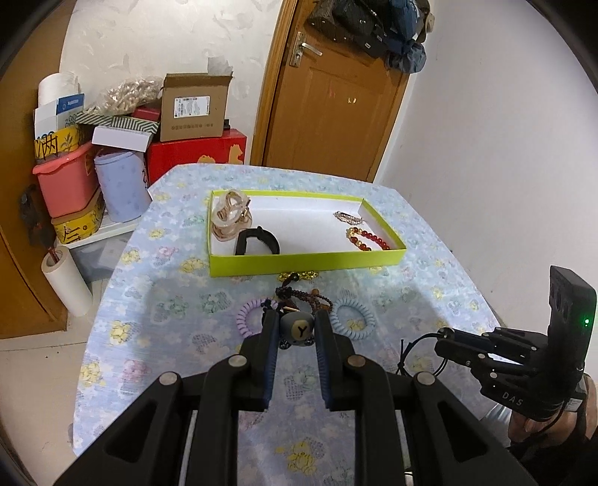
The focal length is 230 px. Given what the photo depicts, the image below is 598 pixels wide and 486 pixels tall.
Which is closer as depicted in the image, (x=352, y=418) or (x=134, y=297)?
(x=352, y=418)

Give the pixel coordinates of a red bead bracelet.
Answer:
(368, 239)

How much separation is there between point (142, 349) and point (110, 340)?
40 mm

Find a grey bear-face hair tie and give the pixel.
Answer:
(298, 330)

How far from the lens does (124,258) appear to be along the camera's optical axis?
23.2 cm

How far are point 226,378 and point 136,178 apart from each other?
31.89 inches

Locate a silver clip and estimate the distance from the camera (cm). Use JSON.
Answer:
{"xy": [348, 217], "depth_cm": 39.7}

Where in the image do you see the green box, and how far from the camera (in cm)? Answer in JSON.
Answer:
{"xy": [299, 262], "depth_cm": 26.6}

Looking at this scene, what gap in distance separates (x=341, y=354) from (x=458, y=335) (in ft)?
0.57

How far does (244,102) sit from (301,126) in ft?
1.02

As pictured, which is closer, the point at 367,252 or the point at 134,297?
the point at 134,297

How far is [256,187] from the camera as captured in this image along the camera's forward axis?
43.2cm

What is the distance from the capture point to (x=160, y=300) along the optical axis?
0.683ft

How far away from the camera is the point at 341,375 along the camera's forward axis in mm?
67

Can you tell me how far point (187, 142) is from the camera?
0.69 metres

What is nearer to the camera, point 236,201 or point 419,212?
point 236,201

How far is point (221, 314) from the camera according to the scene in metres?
0.22

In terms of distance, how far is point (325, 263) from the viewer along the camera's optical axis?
28.1cm

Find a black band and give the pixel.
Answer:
(258, 241)

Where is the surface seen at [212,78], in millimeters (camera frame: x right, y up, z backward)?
(-285, 607, -572)

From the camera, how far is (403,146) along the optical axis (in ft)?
4.30

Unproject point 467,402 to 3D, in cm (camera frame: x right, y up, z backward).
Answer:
(20.1, -17.1, -17.0)

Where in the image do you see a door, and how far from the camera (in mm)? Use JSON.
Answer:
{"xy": [329, 112], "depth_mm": 1008}
